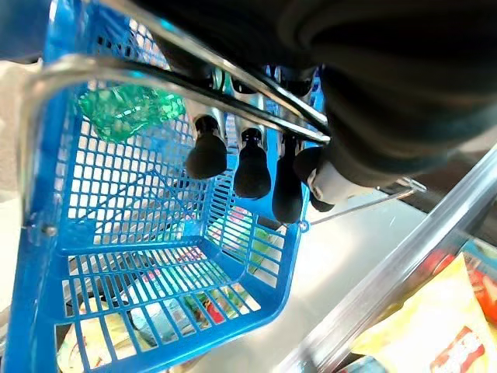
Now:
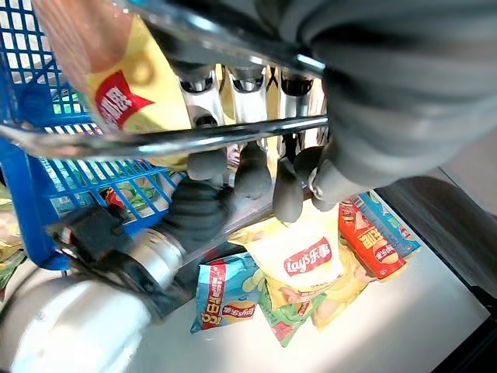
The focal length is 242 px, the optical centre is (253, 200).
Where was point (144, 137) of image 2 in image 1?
moved
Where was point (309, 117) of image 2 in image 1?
moved
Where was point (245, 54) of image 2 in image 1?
moved
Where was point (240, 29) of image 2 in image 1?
moved
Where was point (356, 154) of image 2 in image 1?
moved
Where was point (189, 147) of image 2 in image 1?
moved
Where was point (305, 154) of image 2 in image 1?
on the gripper
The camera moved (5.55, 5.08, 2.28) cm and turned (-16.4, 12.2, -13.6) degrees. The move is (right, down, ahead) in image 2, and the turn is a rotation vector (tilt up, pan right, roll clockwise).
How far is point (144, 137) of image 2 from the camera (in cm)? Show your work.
In image 1: it moved, so can't triangulate
Depth by eye ≈ 8.2 cm
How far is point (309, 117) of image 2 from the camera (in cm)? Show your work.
In image 1: it moved, so can't triangulate
Depth by eye ≈ 11.5 cm
